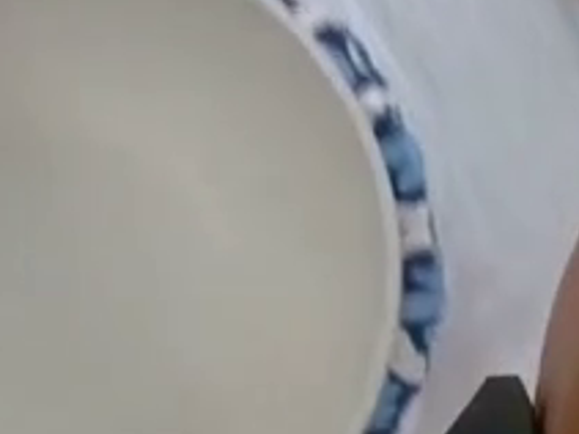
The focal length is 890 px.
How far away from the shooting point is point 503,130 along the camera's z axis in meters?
0.31

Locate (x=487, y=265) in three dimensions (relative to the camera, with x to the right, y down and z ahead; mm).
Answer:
(70, 17, 303)

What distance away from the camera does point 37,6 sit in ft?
0.64

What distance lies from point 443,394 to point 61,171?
145 millimetres

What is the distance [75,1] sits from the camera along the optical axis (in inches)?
7.67

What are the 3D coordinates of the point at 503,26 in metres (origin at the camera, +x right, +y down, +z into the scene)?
(0.079, -0.070, 0.320)

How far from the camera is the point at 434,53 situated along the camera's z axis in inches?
12.32

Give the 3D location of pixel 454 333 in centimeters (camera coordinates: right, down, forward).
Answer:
(5.7, 4.0, 29.4)

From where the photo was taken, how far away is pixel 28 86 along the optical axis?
205 mm

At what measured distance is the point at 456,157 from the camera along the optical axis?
1.009 ft

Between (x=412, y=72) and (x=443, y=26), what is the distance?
0.02 m

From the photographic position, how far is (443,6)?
31.6 centimetres

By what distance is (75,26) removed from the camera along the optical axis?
7.83 inches

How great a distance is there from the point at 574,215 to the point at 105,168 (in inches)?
6.97

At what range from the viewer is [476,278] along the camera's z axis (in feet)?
0.99

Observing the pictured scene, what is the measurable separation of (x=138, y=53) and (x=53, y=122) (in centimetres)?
2.6
